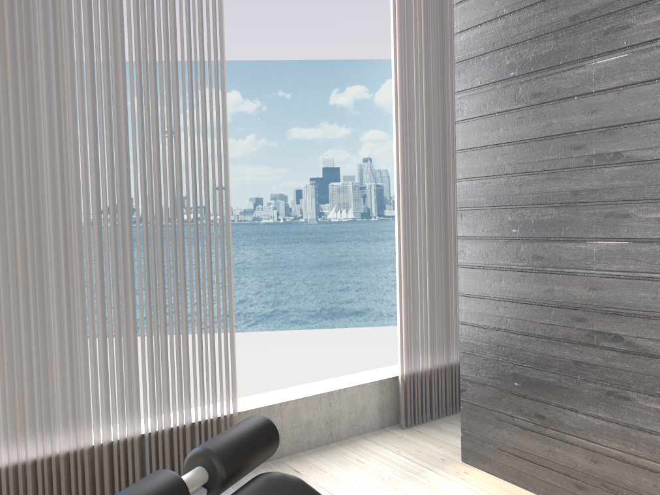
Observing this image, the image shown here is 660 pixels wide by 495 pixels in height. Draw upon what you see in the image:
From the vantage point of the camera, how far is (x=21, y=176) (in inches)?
79.8

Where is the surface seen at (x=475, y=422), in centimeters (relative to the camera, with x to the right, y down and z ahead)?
(63, 77, 253)

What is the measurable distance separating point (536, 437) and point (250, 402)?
126 cm

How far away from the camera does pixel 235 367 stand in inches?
97.6

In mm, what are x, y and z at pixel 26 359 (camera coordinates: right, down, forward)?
(-1062, 390, 2023)

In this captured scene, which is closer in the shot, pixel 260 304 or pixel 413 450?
pixel 413 450

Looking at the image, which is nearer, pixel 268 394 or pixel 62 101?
pixel 62 101

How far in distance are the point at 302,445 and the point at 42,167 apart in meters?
1.68

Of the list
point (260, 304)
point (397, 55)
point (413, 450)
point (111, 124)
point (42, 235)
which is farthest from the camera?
point (260, 304)

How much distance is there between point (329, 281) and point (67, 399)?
2986 centimetres

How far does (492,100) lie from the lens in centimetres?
236

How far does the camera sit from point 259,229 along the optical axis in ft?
103

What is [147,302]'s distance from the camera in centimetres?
225

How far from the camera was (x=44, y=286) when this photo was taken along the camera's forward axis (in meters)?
2.05

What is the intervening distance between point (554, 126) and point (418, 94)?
102cm

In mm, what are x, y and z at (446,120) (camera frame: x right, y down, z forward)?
(632, -690, 3138)

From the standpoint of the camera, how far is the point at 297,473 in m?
2.53

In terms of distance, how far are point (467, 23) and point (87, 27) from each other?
4.97 feet

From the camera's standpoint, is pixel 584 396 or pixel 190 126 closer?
pixel 584 396

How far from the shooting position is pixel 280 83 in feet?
102

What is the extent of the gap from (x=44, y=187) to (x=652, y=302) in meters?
2.11

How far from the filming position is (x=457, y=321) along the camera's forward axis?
327cm

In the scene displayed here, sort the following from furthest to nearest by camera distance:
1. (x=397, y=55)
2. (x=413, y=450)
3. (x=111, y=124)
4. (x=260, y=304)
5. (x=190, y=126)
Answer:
(x=260, y=304)
(x=397, y=55)
(x=413, y=450)
(x=190, y=126)
(x=111, y=124)
